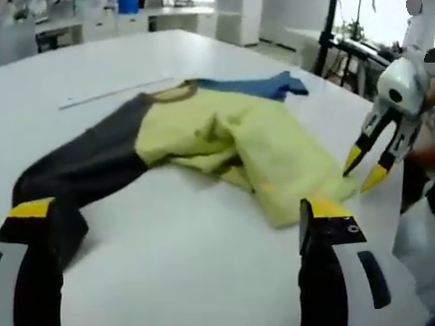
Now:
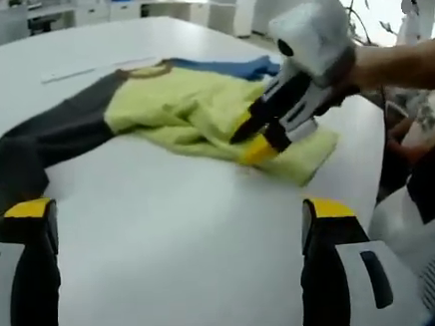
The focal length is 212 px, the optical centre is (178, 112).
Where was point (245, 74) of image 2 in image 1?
[270, 93]
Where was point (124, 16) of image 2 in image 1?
[132, 29]
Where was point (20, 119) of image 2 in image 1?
[39, 152]
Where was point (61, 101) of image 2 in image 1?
[84, 131]
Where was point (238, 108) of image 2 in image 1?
[270, 133]
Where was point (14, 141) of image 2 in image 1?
[39, 179]
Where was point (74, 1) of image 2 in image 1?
[81, 15]
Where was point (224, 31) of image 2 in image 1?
[232, 40]
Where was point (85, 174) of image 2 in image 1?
[123, 219]
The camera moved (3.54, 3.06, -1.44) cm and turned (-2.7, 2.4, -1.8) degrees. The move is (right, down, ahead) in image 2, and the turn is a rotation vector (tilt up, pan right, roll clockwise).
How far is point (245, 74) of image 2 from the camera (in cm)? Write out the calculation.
Match in image 1: (270, 93)
Lens distortion: too large to triangulate
Depth ≈ 47.0 cm
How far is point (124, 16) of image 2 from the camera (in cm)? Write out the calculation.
Match in image 1: (132, 29)
Lens distortion: too large to triangulate
Depth ≈ 222.8 cm
